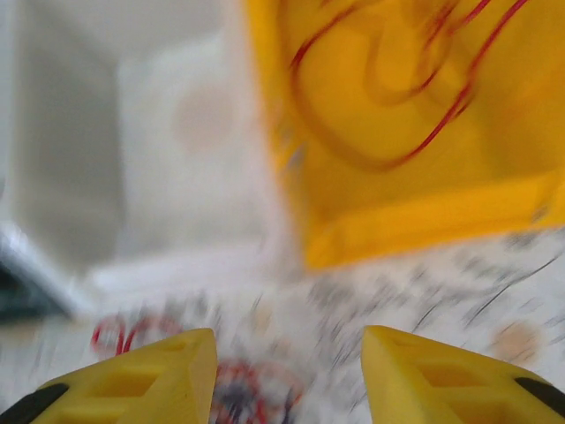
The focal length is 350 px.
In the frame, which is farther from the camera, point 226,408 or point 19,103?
point 226,408

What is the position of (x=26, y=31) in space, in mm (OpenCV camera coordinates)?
(-128, -89, 169)

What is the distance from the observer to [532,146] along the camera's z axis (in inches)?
5.90

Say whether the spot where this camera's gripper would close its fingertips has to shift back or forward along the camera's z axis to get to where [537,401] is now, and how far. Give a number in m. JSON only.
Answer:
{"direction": "back", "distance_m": 0.037}

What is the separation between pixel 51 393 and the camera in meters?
0.062

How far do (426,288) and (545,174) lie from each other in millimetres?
76

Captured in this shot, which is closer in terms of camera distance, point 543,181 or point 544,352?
point 543,181

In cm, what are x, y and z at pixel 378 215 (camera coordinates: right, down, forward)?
(4.0, 0.1, 14.7)

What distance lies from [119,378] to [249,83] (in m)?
0.105

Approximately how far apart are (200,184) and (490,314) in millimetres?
174

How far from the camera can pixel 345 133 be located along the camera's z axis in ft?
0.657

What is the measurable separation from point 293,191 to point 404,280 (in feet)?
0.300

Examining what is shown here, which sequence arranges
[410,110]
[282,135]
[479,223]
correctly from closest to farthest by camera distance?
[282,135], [479,223], [410,110]

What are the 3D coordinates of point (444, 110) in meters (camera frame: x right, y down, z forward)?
(0.090, -0.057, 0.193)

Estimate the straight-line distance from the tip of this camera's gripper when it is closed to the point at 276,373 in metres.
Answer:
0.106

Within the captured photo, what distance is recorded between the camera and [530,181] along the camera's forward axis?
139 millimetres

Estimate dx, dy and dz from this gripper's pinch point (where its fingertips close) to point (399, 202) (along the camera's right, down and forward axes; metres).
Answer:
(0.048, -0.039, 0.054)

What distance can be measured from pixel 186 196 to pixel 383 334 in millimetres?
159

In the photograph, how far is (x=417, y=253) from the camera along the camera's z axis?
184mm

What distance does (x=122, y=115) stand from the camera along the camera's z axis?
23.1cm

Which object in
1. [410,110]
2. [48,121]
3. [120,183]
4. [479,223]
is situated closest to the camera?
[479,223]

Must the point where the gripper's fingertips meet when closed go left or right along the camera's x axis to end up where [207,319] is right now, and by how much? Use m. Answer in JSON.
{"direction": "left", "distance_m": 0.046}

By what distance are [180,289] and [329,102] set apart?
0.134 meters

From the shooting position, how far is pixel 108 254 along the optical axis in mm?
194

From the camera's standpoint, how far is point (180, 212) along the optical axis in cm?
21.1

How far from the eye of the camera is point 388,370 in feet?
0.236
